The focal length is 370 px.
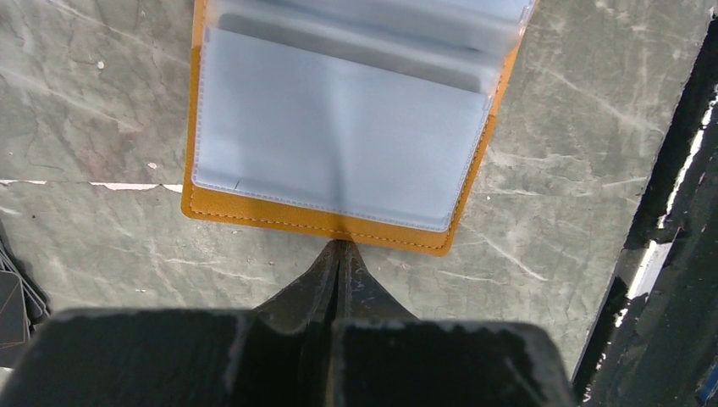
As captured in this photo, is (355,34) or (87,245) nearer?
(355,34)

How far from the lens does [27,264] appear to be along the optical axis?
0.15m

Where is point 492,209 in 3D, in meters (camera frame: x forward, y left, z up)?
(0.148, -0.054, -0.002)

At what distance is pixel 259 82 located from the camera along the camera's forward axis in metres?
0.12

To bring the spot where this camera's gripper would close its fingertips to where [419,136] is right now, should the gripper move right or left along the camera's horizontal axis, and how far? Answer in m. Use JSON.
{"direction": "right", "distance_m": 0.027}

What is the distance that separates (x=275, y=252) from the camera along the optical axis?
15.2 cm

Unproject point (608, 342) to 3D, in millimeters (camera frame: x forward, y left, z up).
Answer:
(179, -124, -68)

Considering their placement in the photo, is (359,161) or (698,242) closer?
(359,161)

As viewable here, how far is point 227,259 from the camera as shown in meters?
0.15

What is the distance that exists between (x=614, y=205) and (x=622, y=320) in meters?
0.06

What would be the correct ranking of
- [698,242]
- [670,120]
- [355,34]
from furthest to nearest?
[698,242]
[670,120]
[355,34]

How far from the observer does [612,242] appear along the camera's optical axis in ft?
0.51

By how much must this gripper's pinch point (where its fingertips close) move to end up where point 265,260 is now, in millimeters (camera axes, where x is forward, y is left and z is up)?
(5, 33, -6)

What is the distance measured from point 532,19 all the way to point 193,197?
0.13 metres

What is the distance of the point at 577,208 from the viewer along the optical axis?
149 mm

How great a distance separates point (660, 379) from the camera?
7.40 inches

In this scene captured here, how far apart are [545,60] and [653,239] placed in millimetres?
95

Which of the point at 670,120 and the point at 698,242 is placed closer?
the point at 670,120

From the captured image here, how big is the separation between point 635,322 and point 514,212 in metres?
0.09

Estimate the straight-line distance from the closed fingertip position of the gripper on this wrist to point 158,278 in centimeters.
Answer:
8.1

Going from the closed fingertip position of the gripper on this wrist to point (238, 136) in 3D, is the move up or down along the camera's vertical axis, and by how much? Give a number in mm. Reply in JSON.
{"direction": "up", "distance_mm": 40}

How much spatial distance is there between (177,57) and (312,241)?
0.08 m

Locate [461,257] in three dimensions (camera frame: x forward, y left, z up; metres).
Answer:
(0.157, -0.044, -0.022)

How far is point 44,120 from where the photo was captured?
0.13 meters

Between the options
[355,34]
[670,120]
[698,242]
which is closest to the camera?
[355,34]

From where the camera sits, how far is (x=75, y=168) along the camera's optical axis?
5.32 inches

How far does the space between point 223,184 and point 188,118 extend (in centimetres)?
2.7
